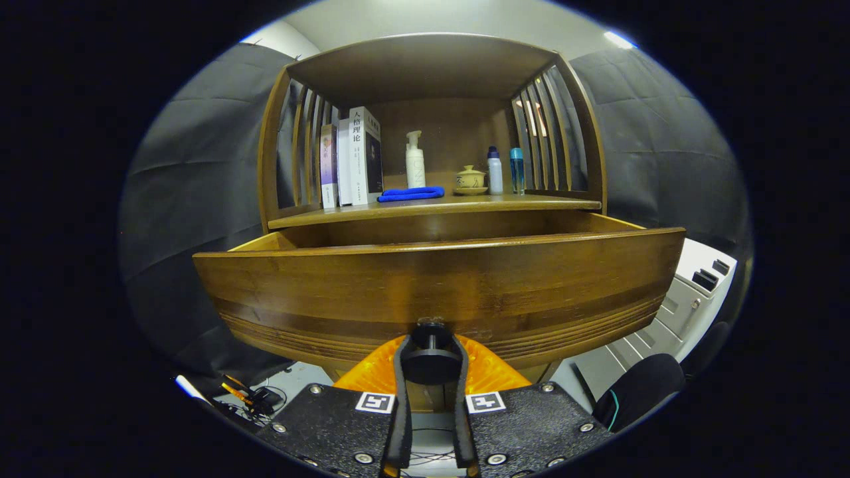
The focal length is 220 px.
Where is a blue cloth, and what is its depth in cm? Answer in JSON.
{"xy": [417, 193], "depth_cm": 46.3}
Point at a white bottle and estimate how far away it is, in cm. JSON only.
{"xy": [414, 158], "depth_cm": 47.7}
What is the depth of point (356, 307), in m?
0.13
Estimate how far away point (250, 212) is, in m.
0.70
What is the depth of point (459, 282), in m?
0.13
